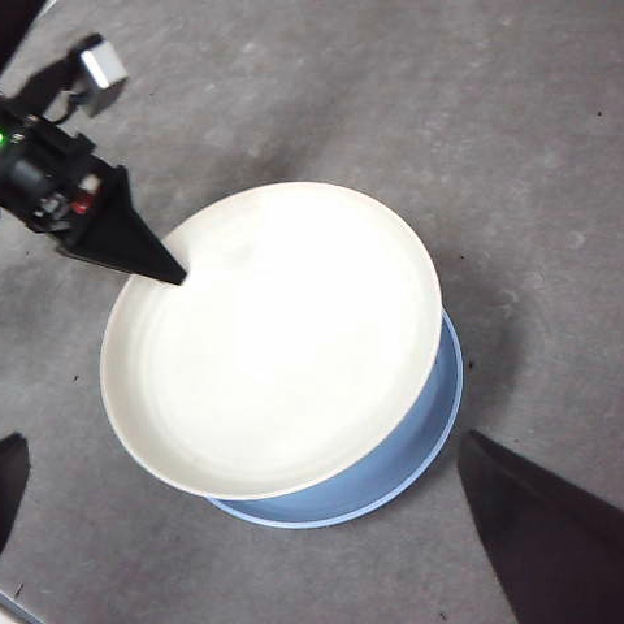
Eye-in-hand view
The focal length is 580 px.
Is the blue plate at (428, 430) inside 58 centimetres of the manipulator's finger tips? Answer: Yes.
Is the white plate at (272, 338) inside 40 centimetres of the manipulator's finger tips? Answer: Yes.
